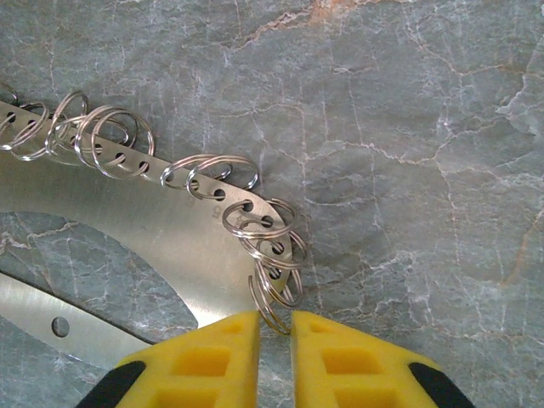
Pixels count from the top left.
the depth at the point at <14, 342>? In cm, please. 13.2
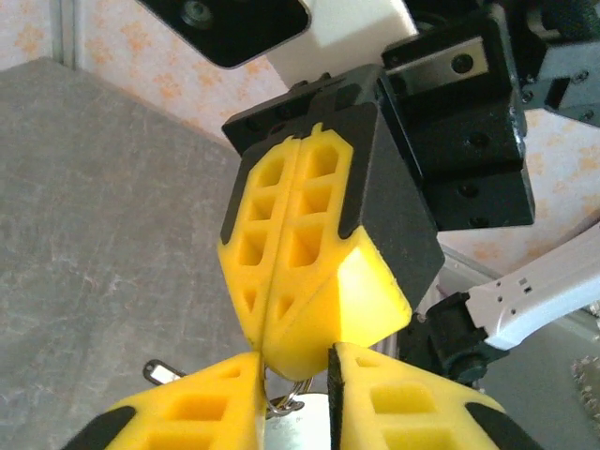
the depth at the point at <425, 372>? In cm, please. 7.3
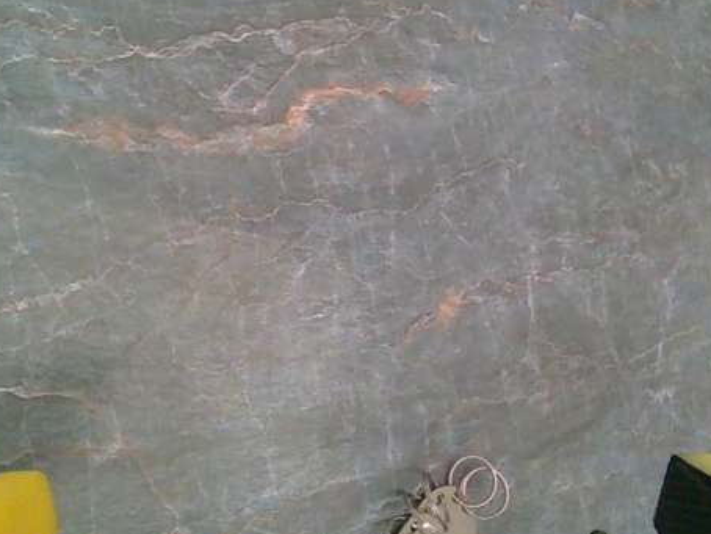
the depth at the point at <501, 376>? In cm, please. 30.8
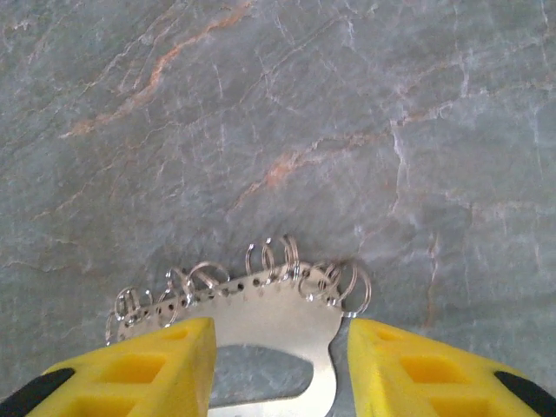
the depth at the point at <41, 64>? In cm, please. 27.3
